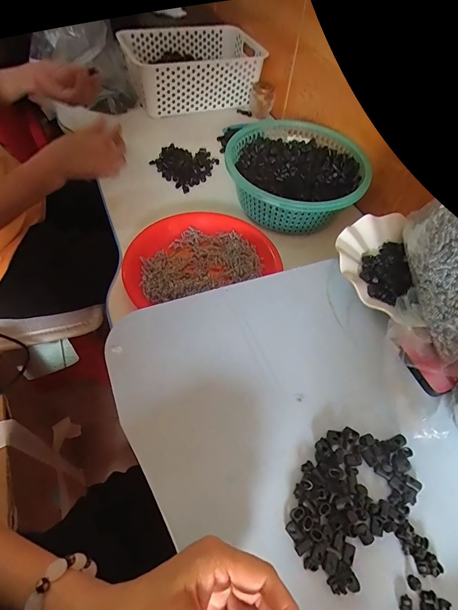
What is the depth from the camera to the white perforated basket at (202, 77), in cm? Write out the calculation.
Edge pixels: (126, 64), (268, 56)
Physical size across the view ≈ 33.1 cm
Size in pixels = sqrt((268 - 126)^2 + (64 - 56)^2) = 142 px
Focal length ≈ 350 px
Distance = focal length * physical size / size in pixels = 350 * 33.1 / 142 = 81.6 cm
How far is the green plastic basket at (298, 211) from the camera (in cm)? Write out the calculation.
Edge pixels: (225, 167), (371, 167)
Physical size across the view ≈ 25.8 cm
Size in pixels = 371 - 225 = 146 px
Distance = focal length * physical size / size in pixels = 350 * 25.8 / 146 = 61.8 cm
